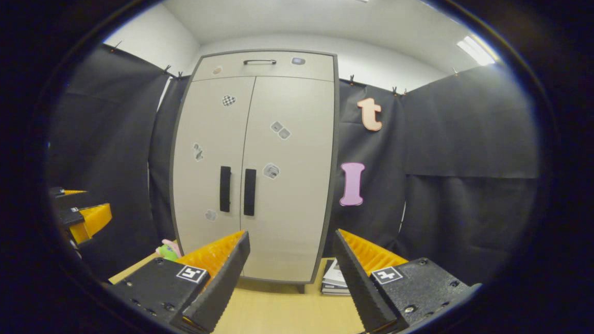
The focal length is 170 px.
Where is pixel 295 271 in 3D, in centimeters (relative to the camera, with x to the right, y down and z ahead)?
(0.1, 41.9, 47.8)

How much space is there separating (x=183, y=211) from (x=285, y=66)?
2.170ft

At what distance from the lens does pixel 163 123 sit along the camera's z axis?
84.7 cm

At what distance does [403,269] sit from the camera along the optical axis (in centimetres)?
6.2

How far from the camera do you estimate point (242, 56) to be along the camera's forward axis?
0.463m

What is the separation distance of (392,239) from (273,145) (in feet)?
4.044

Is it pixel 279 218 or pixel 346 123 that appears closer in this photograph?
pixel 279 218

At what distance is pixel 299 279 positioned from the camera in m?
0.485

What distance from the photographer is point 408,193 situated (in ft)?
3.307

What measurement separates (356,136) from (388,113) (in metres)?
0.365

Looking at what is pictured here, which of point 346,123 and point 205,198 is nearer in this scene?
point 205,198

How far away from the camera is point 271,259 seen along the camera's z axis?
47.1 cm

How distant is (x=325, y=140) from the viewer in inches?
18.12

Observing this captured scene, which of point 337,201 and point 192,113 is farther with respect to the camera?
point 337,201

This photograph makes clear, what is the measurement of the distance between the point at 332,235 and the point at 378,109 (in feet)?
3.577

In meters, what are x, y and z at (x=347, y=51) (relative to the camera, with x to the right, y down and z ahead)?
(0.473, -1.195, 1.107)

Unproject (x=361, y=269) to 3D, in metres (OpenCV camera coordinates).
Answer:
(0.042, 0.073, 0.080)

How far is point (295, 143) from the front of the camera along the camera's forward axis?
0.459 meters

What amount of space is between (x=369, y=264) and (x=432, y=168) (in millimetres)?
1098

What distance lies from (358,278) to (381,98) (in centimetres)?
137.0

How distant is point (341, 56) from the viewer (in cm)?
109.9
